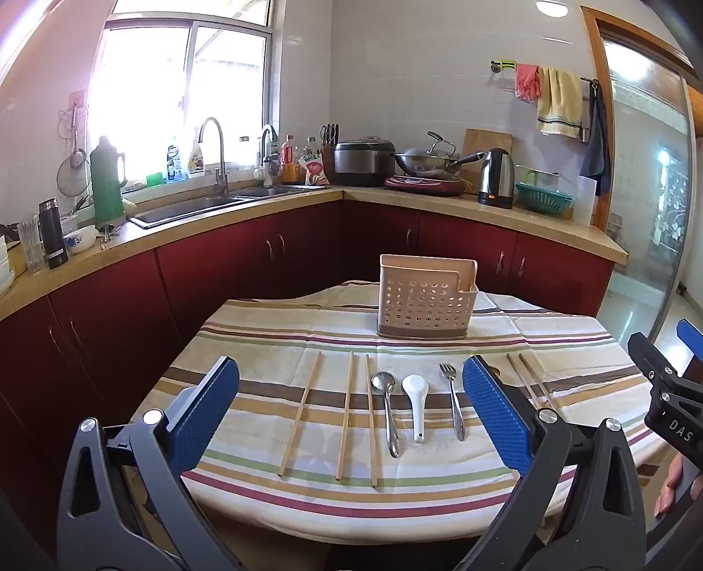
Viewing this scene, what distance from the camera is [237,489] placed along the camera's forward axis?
232 millimetres

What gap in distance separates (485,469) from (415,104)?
167.4 centimetres

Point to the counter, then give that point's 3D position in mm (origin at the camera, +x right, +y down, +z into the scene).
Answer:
(212, 274), at (-414, -27, 733)

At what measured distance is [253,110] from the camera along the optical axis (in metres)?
1.323

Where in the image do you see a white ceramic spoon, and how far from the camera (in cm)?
(416,403), 35.3 cm

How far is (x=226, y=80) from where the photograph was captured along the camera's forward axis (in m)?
1.098

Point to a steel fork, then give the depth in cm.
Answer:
(452,402), 36.0 cm

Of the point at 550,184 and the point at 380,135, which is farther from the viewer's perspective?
the point at 380,135

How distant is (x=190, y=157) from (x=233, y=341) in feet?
3.577

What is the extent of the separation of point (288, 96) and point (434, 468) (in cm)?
182.7

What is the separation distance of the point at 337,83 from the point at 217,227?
1541 millimetres

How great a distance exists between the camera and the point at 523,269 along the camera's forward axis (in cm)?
78.9

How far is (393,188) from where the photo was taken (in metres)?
1.135

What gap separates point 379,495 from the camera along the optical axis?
0.786 ft

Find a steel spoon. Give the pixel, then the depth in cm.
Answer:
[387, 408], 35.7 cm

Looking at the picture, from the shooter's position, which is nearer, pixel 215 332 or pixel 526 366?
pixel 526 366

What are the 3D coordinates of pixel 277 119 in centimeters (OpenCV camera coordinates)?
(-44.4, -98.7, 137.5)

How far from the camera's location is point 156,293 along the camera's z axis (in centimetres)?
59.2

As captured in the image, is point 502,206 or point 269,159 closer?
point 502,206

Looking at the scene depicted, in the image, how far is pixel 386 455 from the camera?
0.953ft

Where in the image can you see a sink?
[197,208]

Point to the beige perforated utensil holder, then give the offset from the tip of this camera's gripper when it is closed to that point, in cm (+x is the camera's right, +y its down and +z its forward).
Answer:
(425,302), offset (13.3, 0.1, 34.7)

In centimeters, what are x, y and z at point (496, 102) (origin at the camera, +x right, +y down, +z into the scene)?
(75.8, -94.7, 102.7)
